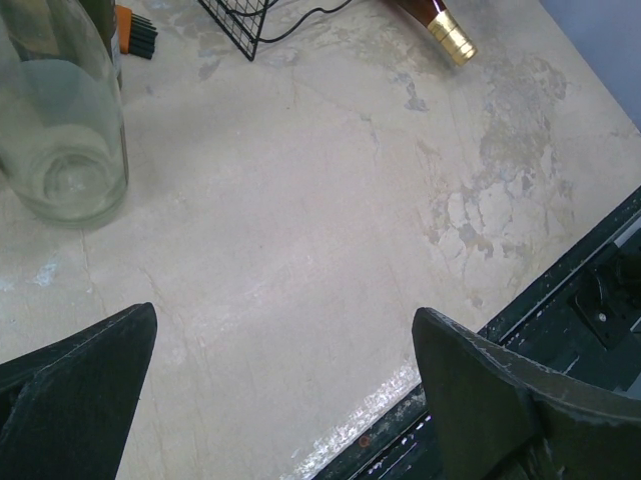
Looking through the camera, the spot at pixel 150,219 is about 0.37 meters away.
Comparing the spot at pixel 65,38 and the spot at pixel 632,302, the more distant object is the spot at pixel 632,302.
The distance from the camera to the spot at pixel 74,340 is 0.10 meters.
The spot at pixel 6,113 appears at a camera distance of 0.20 meters.
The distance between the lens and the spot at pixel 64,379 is 0.09 meters.
